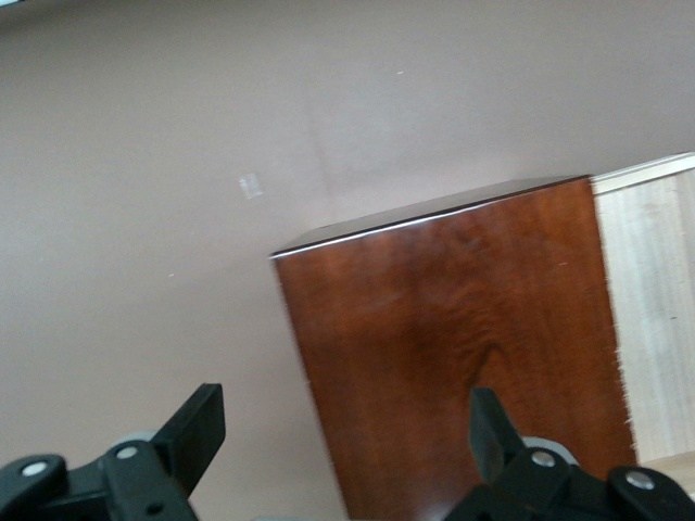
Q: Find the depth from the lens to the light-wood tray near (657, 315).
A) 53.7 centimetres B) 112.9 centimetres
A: A
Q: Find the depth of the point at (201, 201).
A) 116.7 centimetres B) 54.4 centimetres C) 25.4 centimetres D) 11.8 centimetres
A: B
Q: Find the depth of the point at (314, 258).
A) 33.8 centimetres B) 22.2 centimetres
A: A
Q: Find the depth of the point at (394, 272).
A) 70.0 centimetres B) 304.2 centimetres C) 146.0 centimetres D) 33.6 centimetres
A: D
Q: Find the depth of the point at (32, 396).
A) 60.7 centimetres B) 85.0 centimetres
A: A
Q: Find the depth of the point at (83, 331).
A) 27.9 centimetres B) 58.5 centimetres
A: B
